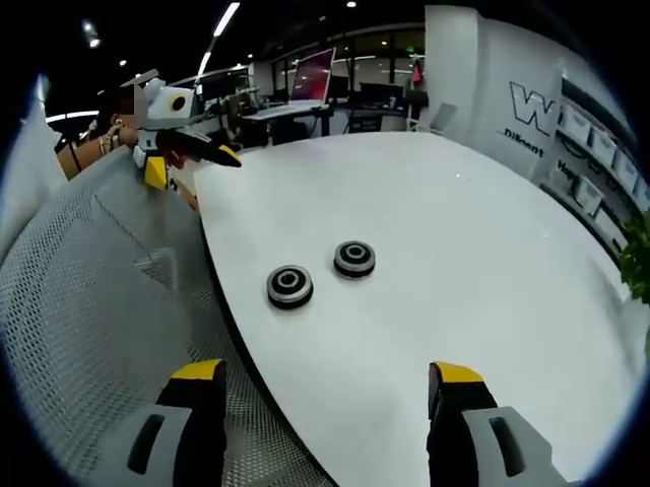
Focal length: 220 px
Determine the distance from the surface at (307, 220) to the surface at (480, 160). 83.7 centimeters
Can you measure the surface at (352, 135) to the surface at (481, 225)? 60.3 centimeters
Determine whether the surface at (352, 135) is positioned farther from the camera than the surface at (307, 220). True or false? true
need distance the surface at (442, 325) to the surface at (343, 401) 11.5 centimeters
